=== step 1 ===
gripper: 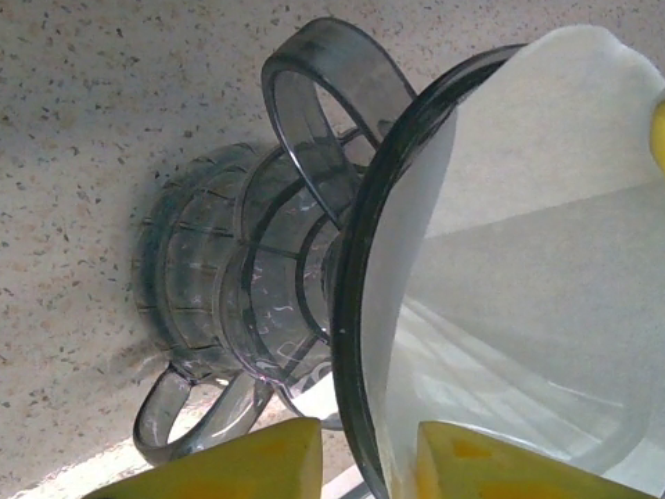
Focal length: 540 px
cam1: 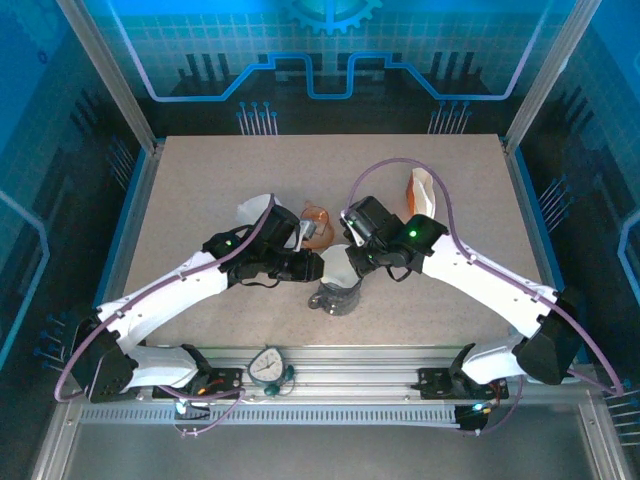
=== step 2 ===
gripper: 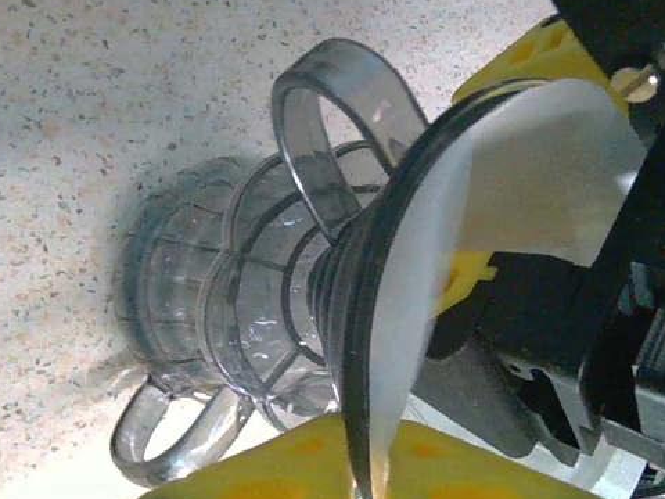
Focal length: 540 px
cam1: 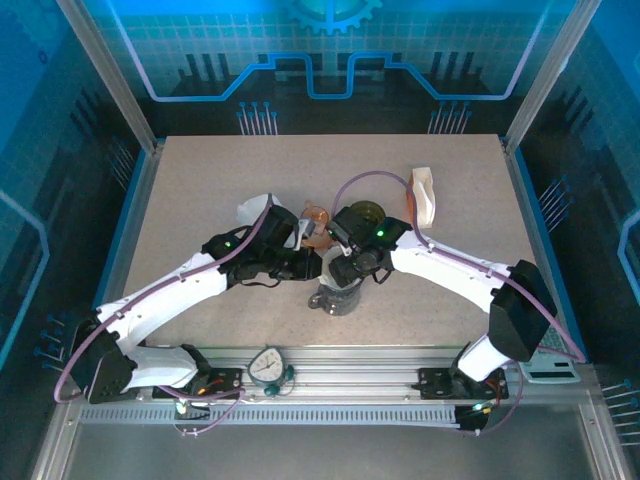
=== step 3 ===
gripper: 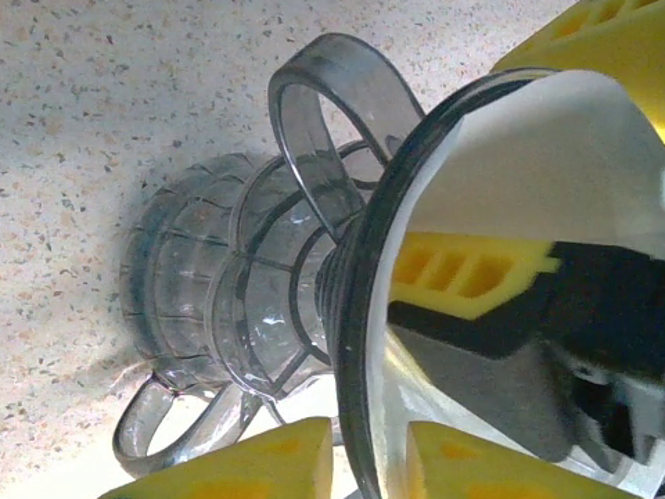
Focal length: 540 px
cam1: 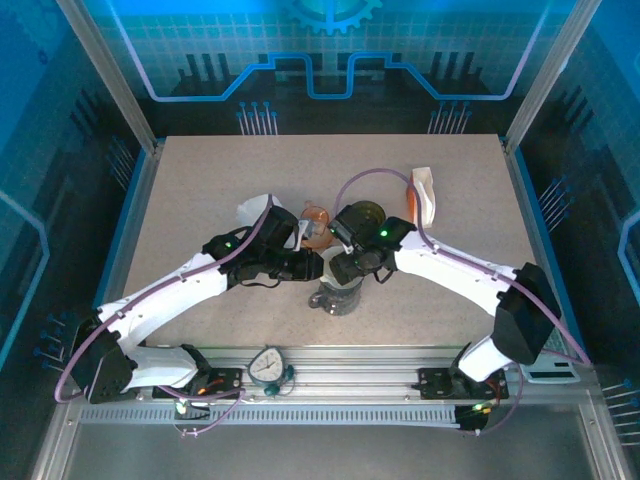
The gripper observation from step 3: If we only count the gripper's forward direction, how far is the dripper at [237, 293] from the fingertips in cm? 6.4 centimetres
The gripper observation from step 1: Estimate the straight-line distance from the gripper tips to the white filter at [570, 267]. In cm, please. 6.3 centimetres
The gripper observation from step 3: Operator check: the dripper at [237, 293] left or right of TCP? left
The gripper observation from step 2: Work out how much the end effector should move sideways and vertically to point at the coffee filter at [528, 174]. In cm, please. 3.0 centimetres right; 3.9 centimetres up
